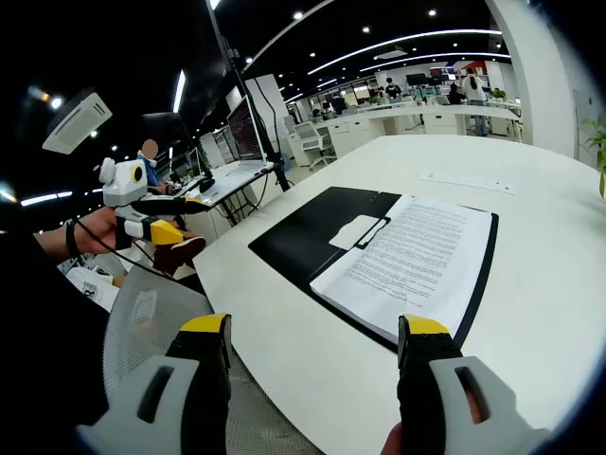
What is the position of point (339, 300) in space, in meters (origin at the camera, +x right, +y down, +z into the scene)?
(0.042, 0.097, 0.272)

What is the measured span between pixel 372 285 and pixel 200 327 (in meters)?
0.229

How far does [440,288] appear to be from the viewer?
0.218 m

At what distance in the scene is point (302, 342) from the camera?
24.5 centimetres

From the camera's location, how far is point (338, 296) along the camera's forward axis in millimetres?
280

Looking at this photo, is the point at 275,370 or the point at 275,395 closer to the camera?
the point at 275,395

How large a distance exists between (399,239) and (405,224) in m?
0.048

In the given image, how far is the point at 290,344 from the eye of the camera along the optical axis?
0.248 m

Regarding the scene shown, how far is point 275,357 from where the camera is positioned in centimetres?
23.5

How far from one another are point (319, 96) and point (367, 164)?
19.114ft

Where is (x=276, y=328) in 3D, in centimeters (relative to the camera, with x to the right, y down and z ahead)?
(-5.3, 14.9, 28.0)

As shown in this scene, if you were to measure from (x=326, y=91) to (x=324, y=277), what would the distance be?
6.477 metres

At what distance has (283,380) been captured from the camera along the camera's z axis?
0.661 ft

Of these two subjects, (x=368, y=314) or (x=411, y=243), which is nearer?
(x=368, y=314)

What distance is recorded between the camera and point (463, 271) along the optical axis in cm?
22.8

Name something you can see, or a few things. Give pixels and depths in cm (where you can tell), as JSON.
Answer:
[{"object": "mesh chair", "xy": [143, 323]}, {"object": "pages", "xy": [417, 257], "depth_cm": 28.2}]

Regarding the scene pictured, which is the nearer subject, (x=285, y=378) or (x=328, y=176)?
(x=285, y=378)

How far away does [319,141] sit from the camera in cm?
273.5
